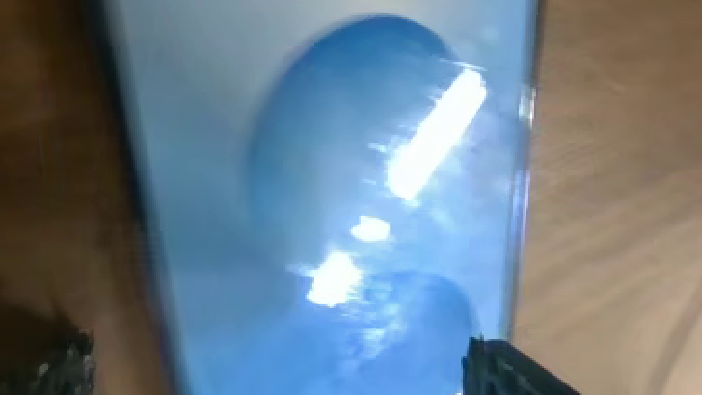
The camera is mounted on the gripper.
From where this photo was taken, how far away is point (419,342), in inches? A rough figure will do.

The depth is 6 inches.

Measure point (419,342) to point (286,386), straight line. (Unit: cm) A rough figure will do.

Around 3 centimetres.

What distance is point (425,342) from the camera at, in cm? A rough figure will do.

The depth is 14 centimetres.

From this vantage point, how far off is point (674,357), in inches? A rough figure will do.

Its depth is about 9 inches.

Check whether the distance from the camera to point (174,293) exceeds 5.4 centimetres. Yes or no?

Yes

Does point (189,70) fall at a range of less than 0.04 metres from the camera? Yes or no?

No

